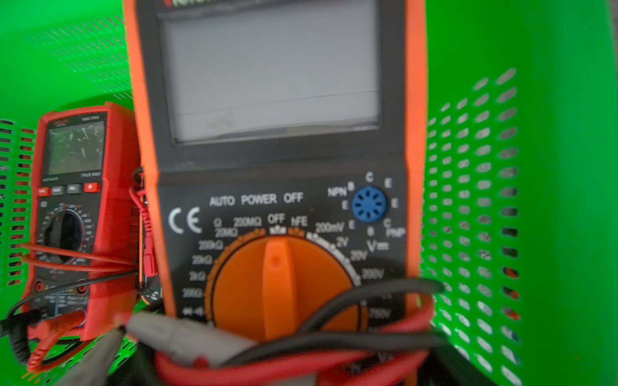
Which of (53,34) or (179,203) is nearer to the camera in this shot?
(179,203)

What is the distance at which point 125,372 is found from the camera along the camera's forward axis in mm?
54

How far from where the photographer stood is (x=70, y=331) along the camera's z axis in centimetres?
15.0

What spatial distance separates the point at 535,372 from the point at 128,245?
9.76 inches

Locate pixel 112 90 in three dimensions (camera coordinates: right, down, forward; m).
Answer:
(-0.173, -0.087, 0.203)

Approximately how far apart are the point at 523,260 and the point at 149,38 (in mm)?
152

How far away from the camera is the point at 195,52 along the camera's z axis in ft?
0.21

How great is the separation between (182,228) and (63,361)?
19.1cm

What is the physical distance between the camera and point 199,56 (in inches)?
2.49

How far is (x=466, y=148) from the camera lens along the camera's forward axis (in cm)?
12.0

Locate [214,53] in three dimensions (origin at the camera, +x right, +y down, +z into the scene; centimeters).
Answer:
(-2.4, -3.7, 6.3)

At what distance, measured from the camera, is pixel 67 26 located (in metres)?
0.15

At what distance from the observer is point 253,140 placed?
63 millimetres

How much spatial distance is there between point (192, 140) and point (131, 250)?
166 mm

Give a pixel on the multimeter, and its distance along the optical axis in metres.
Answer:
(277,160), 0.062 metres

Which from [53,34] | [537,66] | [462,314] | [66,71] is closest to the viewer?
[537,66]

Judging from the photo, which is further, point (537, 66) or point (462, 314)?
point (462, 314)

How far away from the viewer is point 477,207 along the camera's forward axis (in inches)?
4.40
